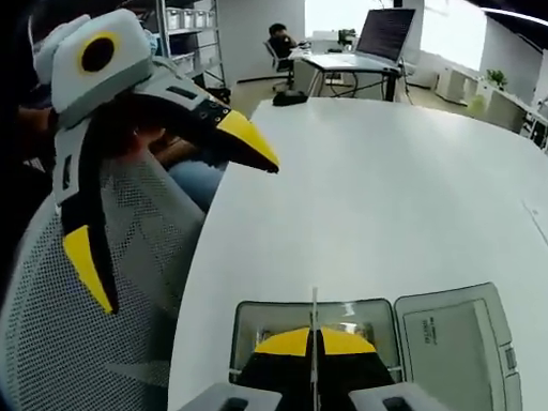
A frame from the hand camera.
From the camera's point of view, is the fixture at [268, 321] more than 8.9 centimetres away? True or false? True.
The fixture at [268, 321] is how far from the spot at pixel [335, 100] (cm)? 64.1
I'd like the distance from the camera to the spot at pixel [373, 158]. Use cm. 35.8
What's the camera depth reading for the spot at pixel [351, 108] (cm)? 55.1
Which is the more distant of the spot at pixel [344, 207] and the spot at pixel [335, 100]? spot at pixel [335, 100]
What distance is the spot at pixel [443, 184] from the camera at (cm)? 29.6
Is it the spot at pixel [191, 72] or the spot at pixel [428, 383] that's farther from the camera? spot at pixel [191, 72]
